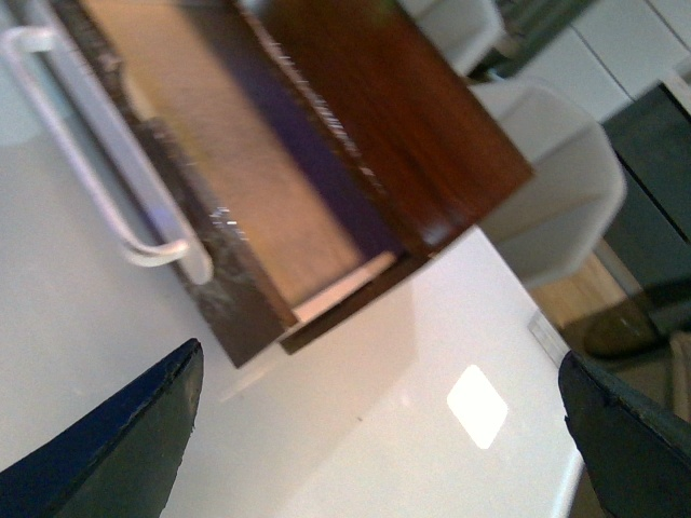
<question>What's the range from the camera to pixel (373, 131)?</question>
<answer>approximately 319 millimetres</answer>
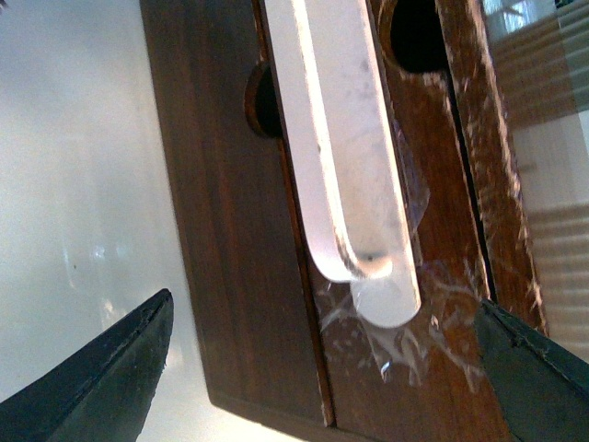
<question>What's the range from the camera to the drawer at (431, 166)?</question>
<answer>approximately 131 millimetres</answer>
